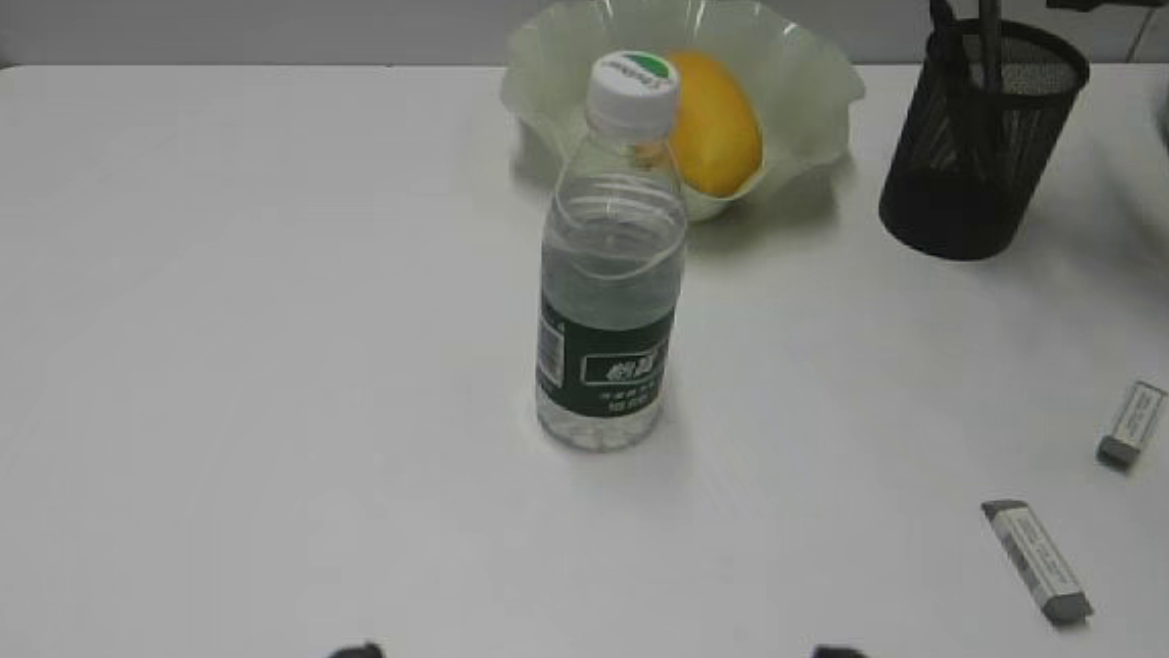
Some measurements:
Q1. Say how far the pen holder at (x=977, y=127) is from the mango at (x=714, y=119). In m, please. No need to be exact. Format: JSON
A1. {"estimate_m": 0.14}

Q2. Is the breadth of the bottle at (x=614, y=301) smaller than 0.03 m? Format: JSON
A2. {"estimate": false}

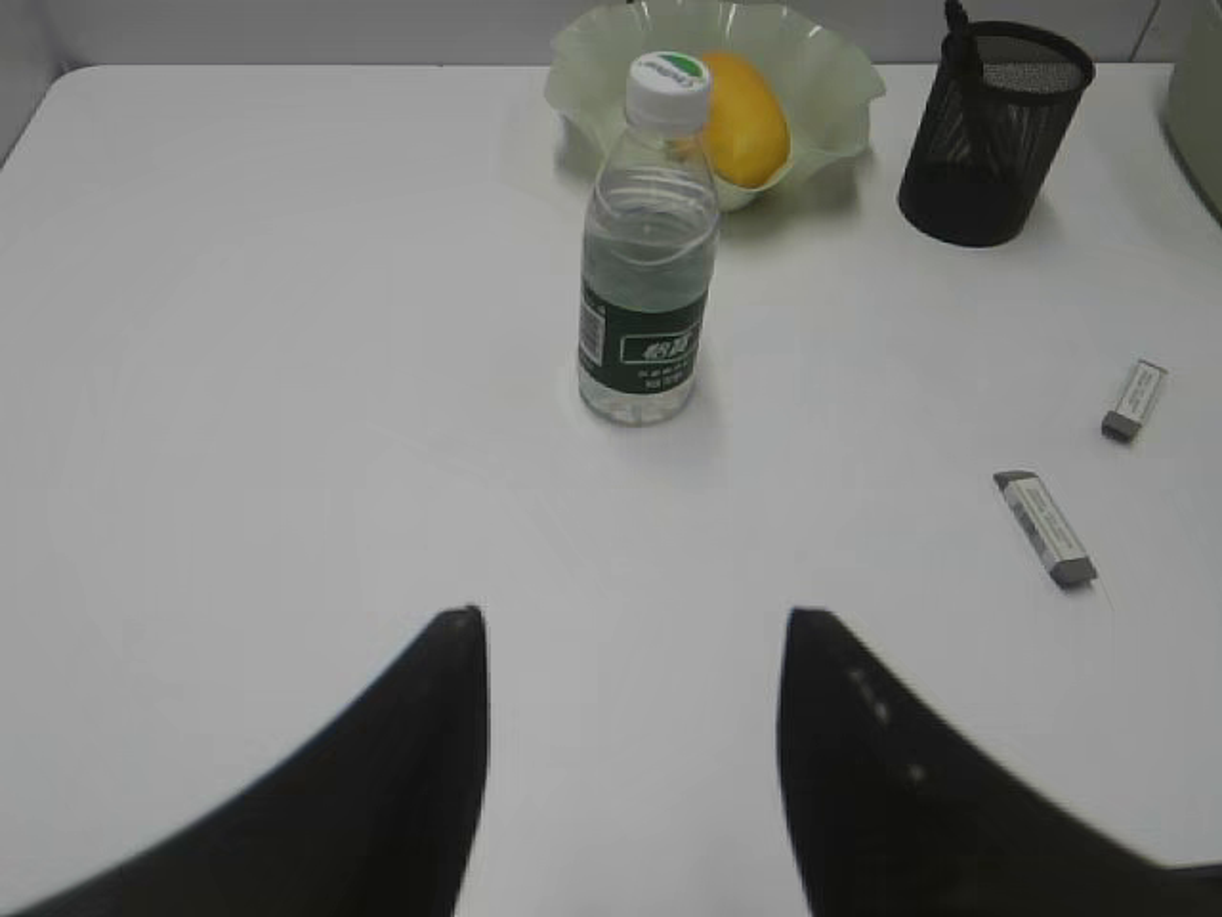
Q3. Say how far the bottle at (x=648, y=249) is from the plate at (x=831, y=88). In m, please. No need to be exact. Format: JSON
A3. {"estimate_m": 0.30}

